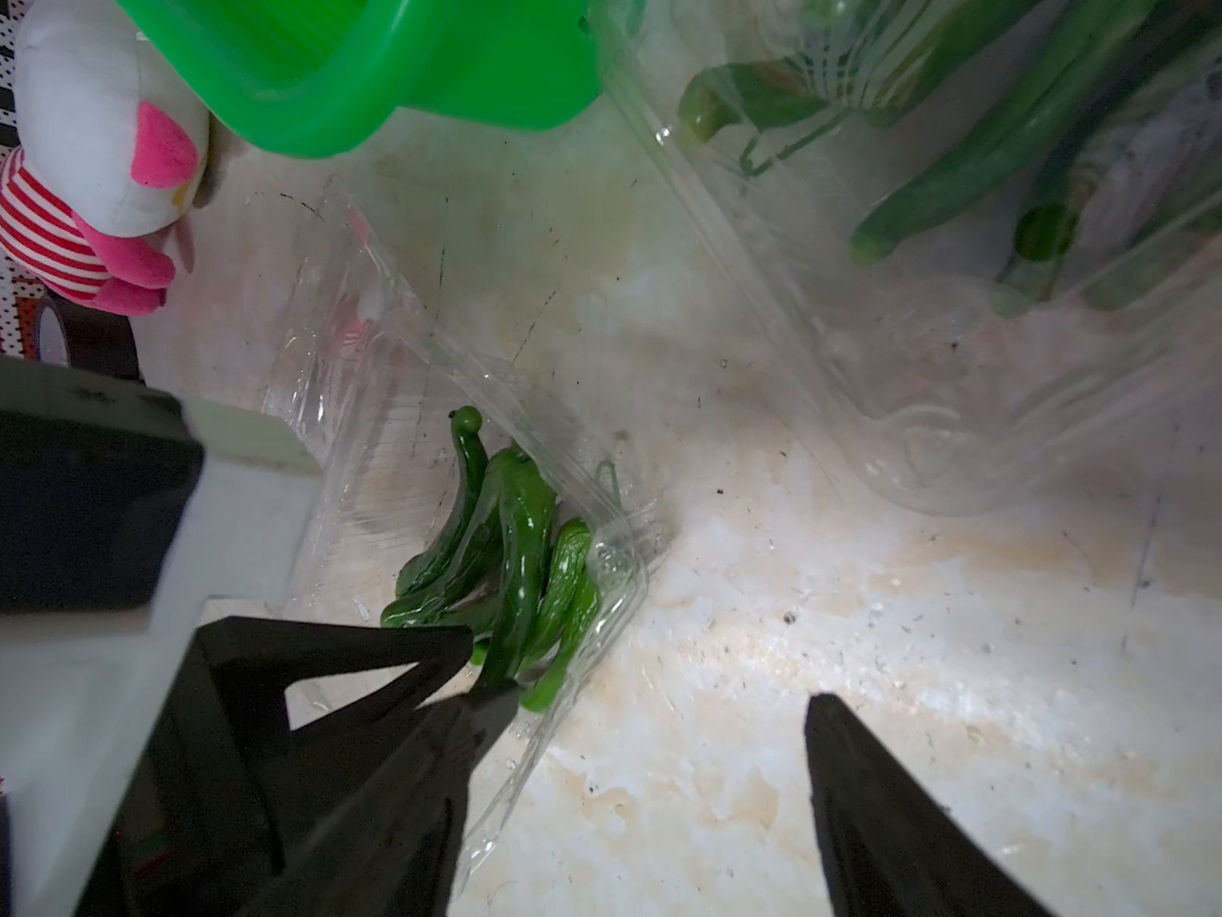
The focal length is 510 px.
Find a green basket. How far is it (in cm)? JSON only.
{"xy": [319, 106], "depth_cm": 11.7}
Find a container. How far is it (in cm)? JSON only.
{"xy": [1002, 265], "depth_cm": 13.4}
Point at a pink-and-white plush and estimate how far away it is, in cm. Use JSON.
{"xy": [101, 176], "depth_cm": 29.0}
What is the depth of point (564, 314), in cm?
20.8
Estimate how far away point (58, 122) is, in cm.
28.1
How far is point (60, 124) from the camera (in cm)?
28.2
